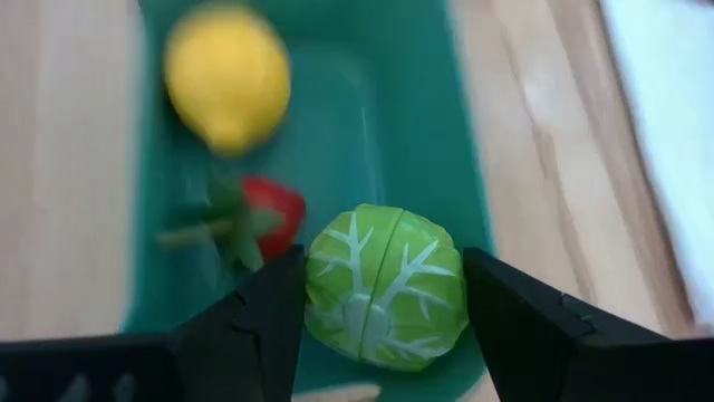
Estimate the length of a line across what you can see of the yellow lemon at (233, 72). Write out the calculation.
Actual size ~ 4.8 cm
Edge pixels: (176, 111), (280, 42)
Apparent size = sqrt((280 - 176)**2 + (111 - 42)**2) = 125 px
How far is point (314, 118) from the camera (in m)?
0.17
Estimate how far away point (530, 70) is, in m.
0.23
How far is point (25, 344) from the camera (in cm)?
3.6
